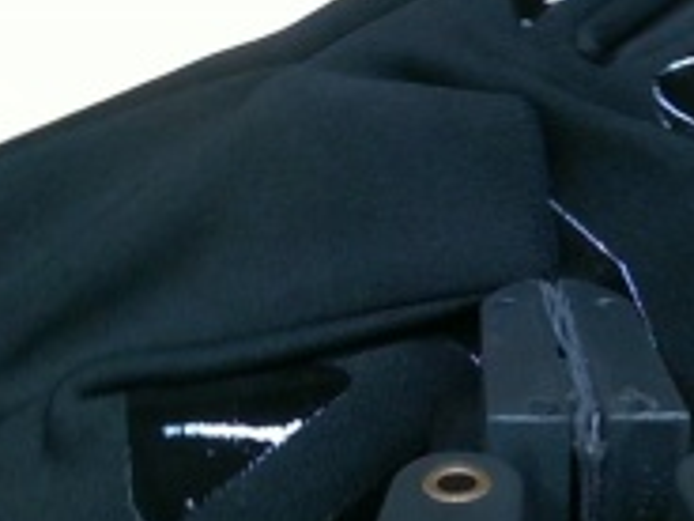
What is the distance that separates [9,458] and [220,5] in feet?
0.291

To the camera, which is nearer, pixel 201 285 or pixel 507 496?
pixel 507 496

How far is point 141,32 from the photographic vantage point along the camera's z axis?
15.3 cm

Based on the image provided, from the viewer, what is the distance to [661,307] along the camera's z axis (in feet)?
0.317

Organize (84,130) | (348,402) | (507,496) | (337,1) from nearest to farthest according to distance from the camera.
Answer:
(507,496) < (348,402) < (84,130) < (337,1)

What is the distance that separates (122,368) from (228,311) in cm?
1.3

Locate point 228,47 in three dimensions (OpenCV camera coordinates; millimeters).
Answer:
(-20, -37, 148)

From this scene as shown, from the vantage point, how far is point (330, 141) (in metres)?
0.113

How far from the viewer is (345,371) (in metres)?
0.097

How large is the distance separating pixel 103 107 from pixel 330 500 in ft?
0.237

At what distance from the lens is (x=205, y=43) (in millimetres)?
150

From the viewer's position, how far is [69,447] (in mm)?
98

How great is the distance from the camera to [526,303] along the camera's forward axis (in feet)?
0.309

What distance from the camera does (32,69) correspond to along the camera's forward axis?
0.152 meters

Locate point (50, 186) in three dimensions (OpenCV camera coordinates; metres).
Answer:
(-0.039, -0.010, 0.118)

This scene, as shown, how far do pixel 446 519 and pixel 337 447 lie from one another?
0.032 meters

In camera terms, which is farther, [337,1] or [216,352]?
[337,1]

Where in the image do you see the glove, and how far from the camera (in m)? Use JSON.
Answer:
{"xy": [250, 217], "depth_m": 0.109}
